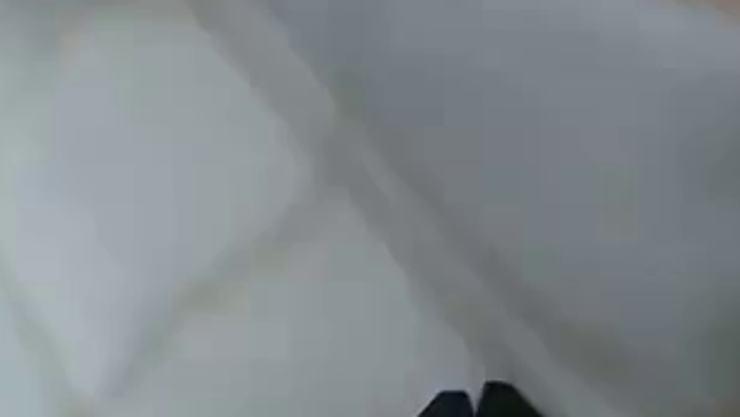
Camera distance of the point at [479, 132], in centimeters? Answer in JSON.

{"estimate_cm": 14.2}

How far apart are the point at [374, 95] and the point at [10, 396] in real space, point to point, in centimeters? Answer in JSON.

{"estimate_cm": 10.5}

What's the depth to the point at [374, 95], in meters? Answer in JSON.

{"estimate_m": 0.156}

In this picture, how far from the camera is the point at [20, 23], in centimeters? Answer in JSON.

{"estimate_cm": 21.7}

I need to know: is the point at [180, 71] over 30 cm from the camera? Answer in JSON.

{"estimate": false}

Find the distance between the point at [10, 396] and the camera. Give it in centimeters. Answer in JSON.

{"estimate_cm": 17.5}

